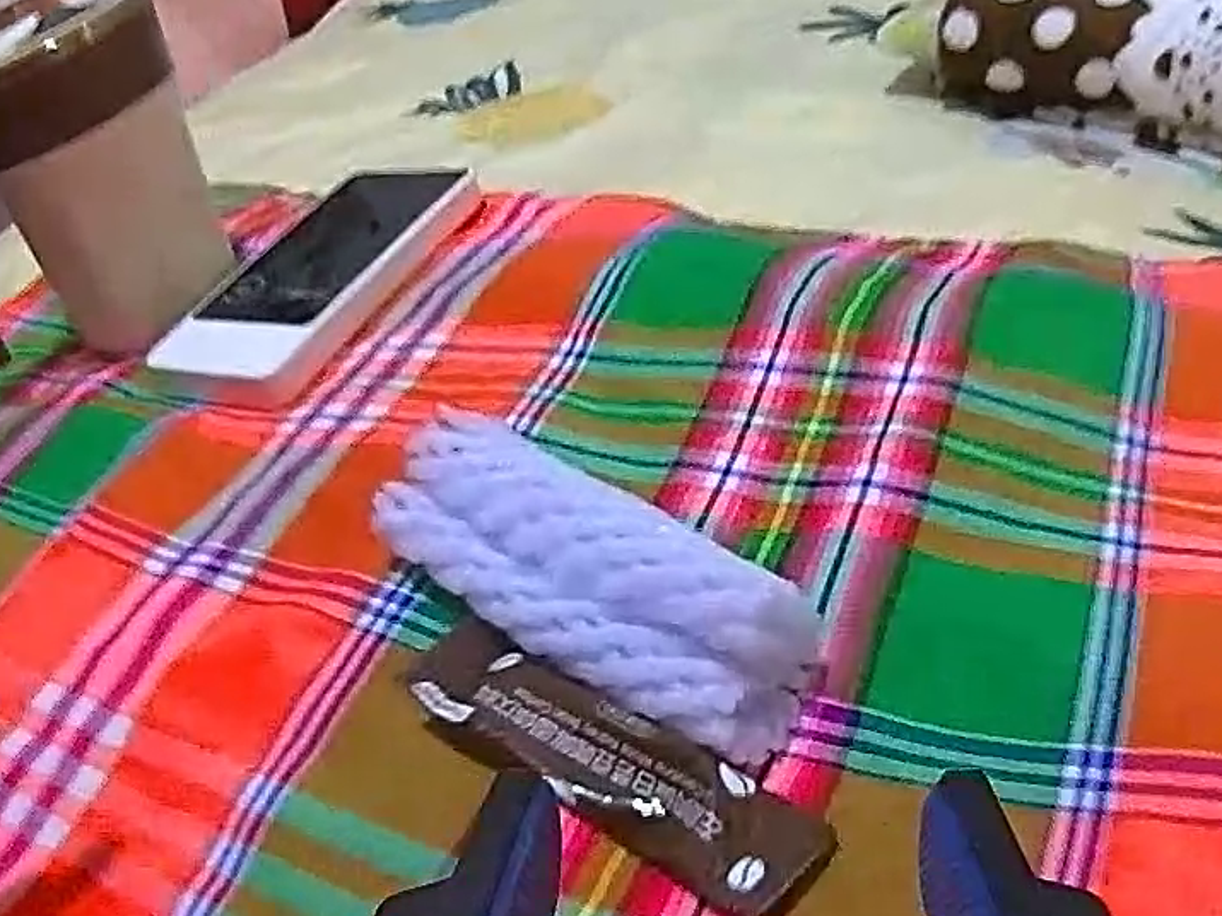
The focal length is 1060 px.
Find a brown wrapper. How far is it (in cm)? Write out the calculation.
Pixel: (645, 785)
Opposite edges: (587, 819), (647, 719)
Apparent size = sqrt((647 - 587)^2 + (819 - 719)^2) = 117 px
Physical size ≈ 2.3 cm
Depth = focal length * physical size / apparent size = 1060 * 2.3 / 117 = 20.8 cm
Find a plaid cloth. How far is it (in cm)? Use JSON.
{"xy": [1157, 546], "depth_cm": 22.9}
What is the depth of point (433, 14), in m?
0.918
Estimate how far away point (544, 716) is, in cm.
21.0
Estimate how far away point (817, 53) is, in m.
0.715
